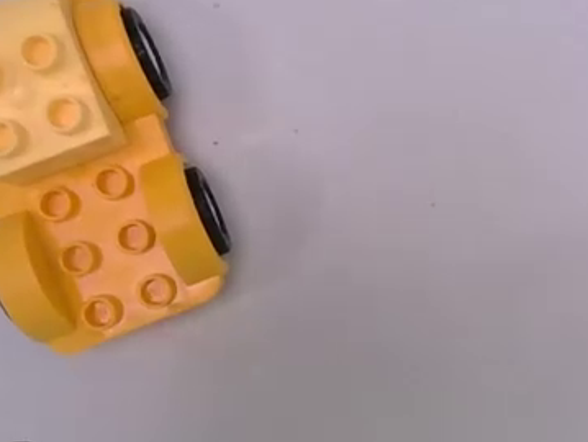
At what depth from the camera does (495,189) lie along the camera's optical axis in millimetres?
198

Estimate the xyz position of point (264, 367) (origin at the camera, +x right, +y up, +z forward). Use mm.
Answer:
(-9, -45, 198)

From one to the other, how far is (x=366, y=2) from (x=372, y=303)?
0.09 meters

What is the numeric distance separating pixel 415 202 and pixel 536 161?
0.04 metres

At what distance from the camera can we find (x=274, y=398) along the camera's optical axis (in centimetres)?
19.8

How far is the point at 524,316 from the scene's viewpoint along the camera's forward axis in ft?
0.65

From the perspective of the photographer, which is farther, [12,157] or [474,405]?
[474,405]

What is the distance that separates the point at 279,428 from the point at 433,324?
57mm

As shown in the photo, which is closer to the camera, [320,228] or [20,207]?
[20,207]

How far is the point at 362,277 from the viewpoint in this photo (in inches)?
7.79

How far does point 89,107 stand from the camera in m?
0.16

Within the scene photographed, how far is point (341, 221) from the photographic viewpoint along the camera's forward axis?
198mm

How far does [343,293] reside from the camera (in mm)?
198

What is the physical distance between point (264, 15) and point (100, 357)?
11.5cm

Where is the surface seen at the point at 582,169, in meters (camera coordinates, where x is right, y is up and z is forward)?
(0.092, 0.017, 0.198)

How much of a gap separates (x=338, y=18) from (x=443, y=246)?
7.8cm

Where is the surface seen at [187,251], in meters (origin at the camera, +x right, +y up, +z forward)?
(-0.027, -0.008, 0.169)

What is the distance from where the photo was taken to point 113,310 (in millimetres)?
175

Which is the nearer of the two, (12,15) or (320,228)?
(12,15)

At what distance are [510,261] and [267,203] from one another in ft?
0.26

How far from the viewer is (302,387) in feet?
0.65
